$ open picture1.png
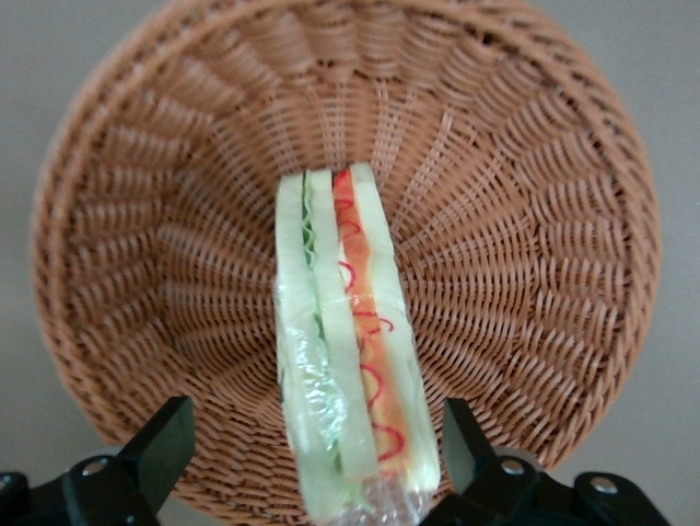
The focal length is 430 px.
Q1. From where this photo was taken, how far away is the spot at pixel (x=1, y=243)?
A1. 9.5 inches

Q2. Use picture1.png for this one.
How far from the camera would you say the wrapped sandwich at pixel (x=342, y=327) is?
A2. 6.3 inches

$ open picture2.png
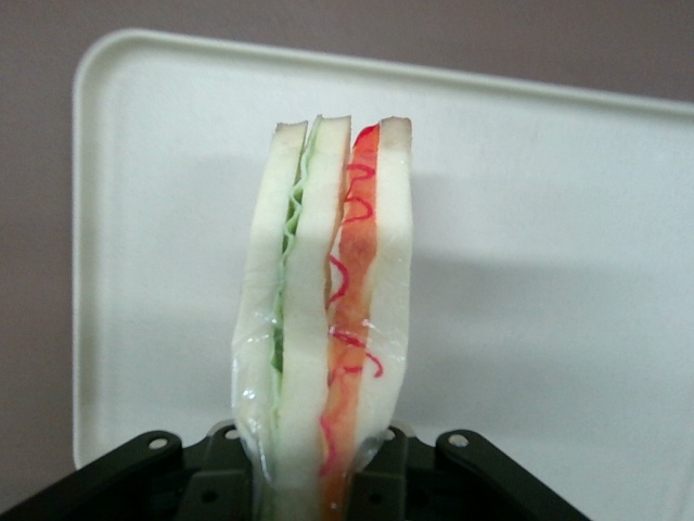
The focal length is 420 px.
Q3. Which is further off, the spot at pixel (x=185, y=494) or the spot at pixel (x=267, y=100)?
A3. the spot at pixel (x=267, y=100)

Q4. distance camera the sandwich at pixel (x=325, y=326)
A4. 4.2 inches

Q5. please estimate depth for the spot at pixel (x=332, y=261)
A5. 4.3 inches

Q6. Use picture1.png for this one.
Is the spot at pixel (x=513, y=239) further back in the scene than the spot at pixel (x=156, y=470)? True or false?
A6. true

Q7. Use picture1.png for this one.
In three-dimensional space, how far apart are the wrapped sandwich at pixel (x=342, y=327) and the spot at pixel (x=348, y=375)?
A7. 0.7 inches

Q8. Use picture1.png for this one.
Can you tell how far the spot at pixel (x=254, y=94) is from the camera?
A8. 8.2 inches

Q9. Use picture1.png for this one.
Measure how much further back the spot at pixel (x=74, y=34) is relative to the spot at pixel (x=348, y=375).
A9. 2.3 inches

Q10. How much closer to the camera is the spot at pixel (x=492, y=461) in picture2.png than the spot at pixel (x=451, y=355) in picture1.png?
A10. 6.1 inches

